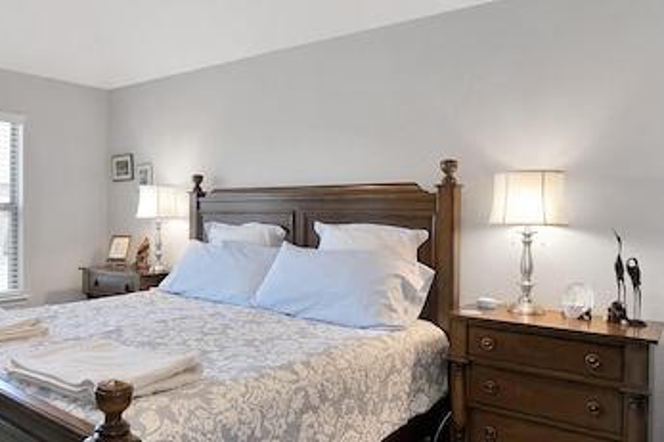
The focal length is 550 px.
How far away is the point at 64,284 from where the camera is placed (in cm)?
466

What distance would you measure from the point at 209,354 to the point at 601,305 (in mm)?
1999

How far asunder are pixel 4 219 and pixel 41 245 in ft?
1.24

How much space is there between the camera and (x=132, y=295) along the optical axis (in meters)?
3.43

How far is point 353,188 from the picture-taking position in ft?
11.5

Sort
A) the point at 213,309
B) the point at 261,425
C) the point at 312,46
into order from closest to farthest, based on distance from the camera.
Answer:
the point at 261,425 → the point at 213,309 → the point at 312,46

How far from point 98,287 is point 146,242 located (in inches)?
21.9

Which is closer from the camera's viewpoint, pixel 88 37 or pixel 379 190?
pixel 379 190

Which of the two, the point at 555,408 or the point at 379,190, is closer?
the point at 555,408

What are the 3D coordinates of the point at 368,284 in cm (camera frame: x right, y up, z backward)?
(17, -32, -286)

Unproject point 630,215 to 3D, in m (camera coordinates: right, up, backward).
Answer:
(1.40, 0.03, -2.90)

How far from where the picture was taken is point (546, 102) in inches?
121

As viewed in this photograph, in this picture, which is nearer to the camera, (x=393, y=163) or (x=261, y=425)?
(x=261, y=425)

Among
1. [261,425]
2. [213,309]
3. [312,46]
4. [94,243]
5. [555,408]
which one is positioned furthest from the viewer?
[94,243]

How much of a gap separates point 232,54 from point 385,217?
1.79 meters

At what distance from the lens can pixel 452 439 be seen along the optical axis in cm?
281

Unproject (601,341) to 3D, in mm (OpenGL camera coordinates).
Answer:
(1091, -497, -2491)

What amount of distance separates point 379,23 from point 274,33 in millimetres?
768

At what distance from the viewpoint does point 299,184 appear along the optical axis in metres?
3.87

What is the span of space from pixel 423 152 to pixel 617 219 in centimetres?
104

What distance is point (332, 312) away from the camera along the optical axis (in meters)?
2.84

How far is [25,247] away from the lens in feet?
14.2

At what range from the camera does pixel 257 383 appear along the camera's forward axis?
183 cm
